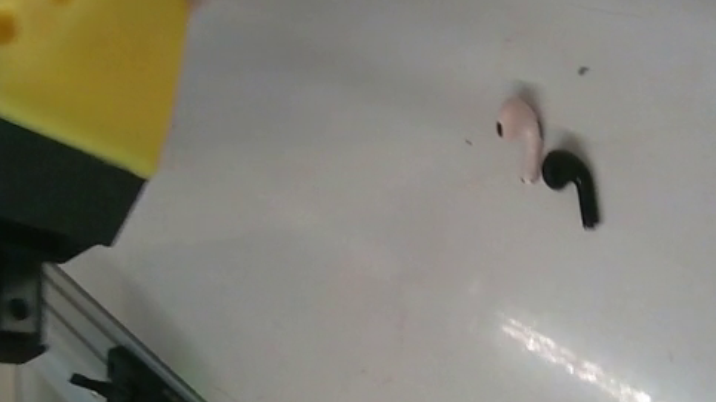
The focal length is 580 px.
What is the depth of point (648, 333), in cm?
21.6
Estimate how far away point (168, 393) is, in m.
0.43
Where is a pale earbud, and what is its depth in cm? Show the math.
Location: (516, 122)
Edge pixels: (505, 101), (540, 170)
Apparent span = sqrt((540 - 505)**2 + (170 - 101)**2) = 77 px
Physical span ~ 3.0 cm
Distance from the camera = focal length * physical span / apparent span = 580 * 3.0 / 77 = 22.6 cm
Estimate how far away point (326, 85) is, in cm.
28.5
